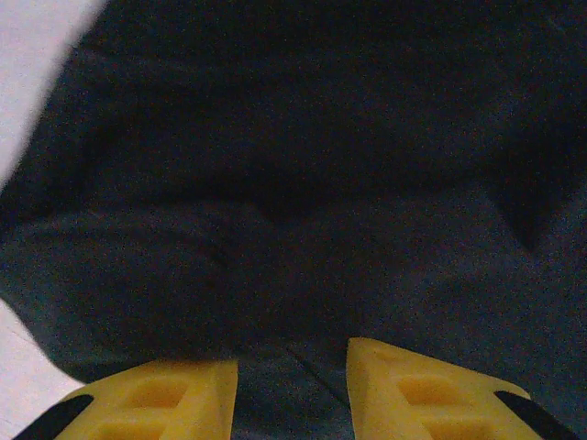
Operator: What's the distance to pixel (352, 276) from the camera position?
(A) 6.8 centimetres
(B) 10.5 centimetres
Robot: (B) 10.5 centimetres
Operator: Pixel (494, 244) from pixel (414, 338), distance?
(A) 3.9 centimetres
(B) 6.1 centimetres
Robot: (A) 3.9 centimetres
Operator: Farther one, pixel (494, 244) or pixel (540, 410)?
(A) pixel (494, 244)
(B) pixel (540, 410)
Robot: (A) pixel (494, 244)
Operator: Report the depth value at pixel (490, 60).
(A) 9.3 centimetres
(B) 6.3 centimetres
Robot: (A) 9.3 centimetres
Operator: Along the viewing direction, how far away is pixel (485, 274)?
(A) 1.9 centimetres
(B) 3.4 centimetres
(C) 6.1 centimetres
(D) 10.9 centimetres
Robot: (D) 10.9 centimetres
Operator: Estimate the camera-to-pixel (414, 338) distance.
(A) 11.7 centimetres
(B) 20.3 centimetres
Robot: (A) 11.7 centimetres
